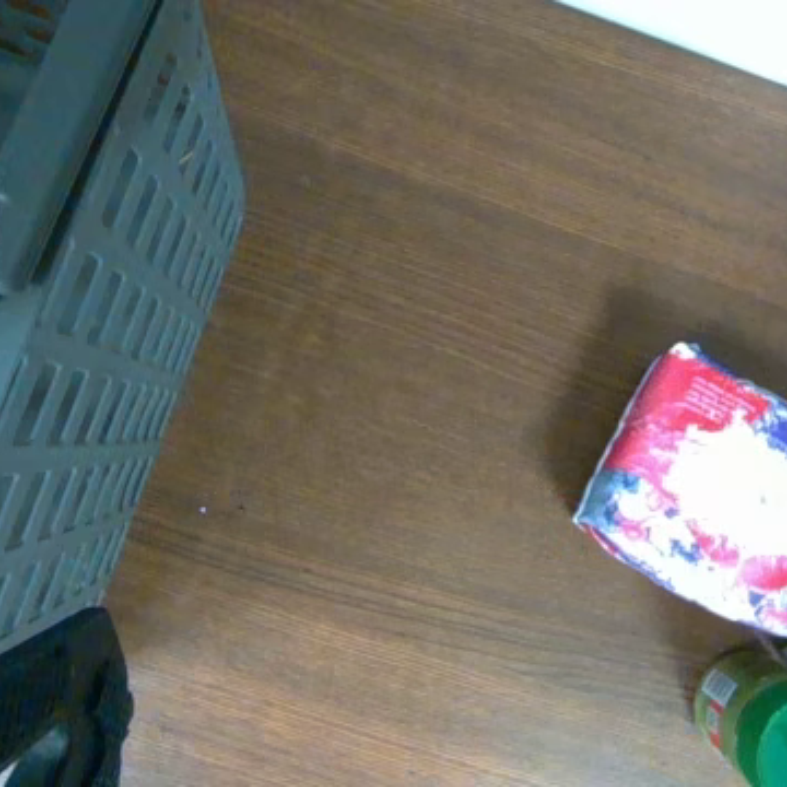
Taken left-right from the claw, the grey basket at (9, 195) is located 0.118 metres left.
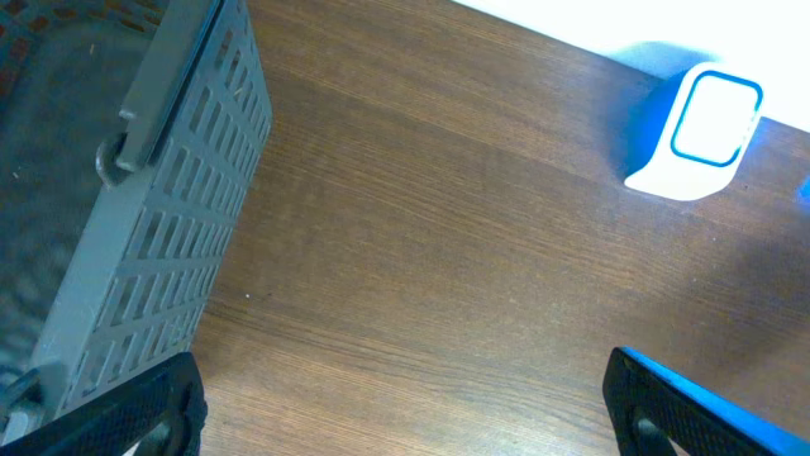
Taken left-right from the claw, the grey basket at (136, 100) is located 0.111 metres left.
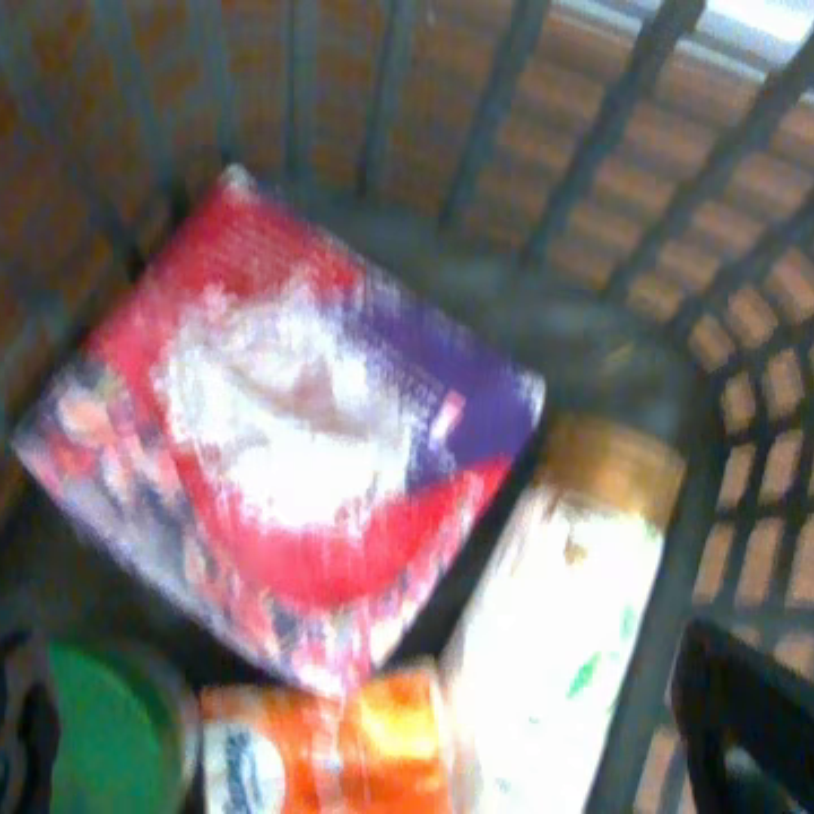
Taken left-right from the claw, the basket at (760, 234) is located 0.127 metres right.
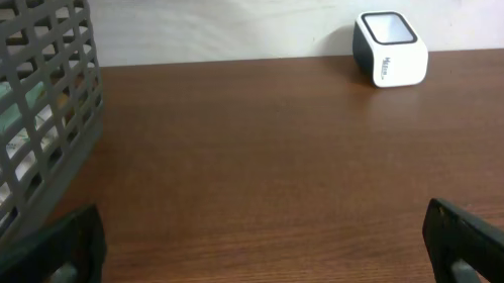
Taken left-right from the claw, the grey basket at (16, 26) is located 0.178 metres left.
